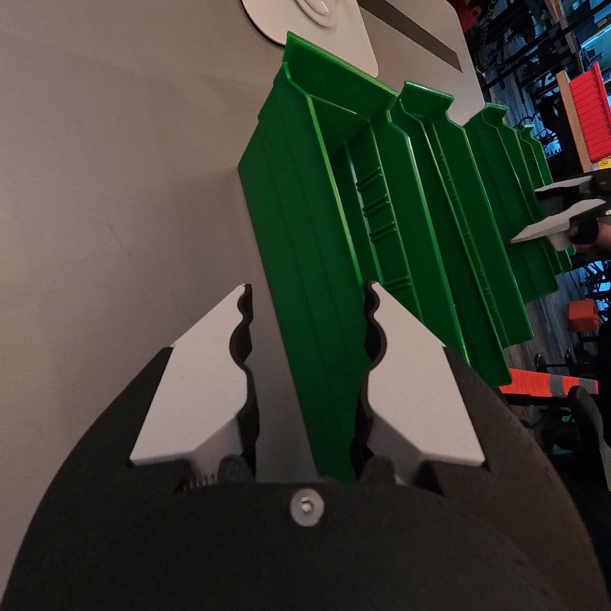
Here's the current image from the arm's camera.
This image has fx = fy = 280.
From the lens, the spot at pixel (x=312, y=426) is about 21.5 cm away.
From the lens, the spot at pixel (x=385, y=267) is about 23.6 cm away.
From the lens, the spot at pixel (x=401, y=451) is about 6.3 cm away.
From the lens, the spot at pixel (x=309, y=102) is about 15.4 cm away.
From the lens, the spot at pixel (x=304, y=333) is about 20.1 cm away.
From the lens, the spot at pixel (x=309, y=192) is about 16.8 cm away.
